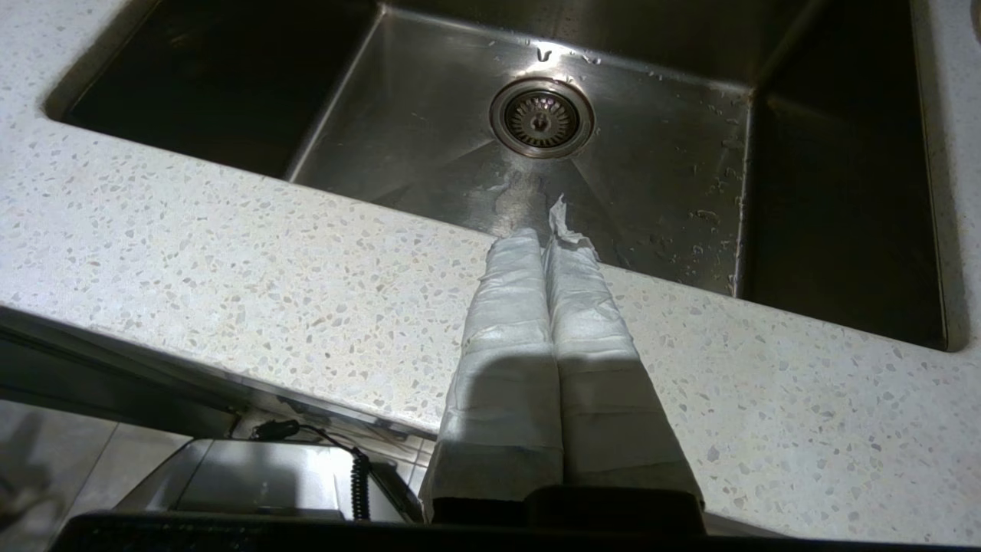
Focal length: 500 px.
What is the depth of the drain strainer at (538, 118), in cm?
57.8
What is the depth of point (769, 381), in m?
0.211
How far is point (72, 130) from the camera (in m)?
0.258
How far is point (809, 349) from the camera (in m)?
0.217
